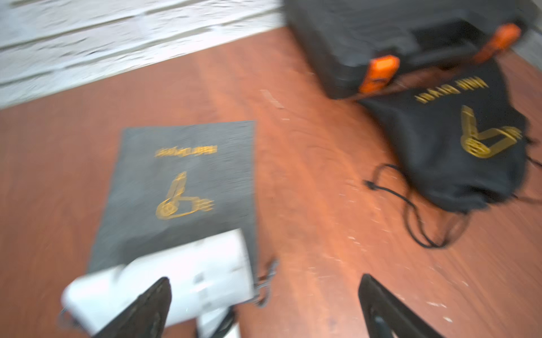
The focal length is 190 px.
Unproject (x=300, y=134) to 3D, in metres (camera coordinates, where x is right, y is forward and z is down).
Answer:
(0.056, 0.315, -0.061)

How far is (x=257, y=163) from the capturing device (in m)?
0.293

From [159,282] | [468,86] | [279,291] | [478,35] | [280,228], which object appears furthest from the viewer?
[478,35]

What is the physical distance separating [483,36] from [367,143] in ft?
0.796

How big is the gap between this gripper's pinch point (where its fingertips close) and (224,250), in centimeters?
9.8

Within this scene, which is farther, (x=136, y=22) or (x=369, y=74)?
(x=136, y=22)

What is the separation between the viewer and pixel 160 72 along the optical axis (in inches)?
15.20

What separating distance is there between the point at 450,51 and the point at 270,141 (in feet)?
1.098

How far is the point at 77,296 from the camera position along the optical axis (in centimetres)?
17.0

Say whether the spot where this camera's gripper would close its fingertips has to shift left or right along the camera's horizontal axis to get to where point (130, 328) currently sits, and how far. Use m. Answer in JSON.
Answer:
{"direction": "left", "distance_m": 0.048}

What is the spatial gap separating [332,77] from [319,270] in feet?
0.886

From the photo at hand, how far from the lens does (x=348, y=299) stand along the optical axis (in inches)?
8.68

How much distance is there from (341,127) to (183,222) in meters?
0.280

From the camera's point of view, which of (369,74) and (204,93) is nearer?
(369,74)

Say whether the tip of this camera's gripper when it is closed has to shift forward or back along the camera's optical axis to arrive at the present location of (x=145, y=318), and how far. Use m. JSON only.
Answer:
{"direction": "back", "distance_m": 0.022}

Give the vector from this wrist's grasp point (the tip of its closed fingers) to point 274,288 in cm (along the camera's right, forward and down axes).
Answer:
(0.9, 13.1, 7.6)

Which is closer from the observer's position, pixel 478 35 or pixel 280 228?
pixel 280 228

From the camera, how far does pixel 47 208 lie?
27.2cm

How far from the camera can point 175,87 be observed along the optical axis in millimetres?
367

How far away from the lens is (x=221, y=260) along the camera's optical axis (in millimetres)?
177

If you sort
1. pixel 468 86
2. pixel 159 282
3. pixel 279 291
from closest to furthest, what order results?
1. pixel 159 282
2. pixel 279 291
3. pixel 468 86

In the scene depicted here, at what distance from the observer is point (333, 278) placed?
229 mm

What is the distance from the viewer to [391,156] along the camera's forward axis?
0.296m

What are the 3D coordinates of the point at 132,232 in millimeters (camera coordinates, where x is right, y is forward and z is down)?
(-178, 252, 72)

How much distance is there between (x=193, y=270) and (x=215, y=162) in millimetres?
156

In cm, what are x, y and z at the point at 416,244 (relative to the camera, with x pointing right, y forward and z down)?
(19.3, 24.4, 8.5)
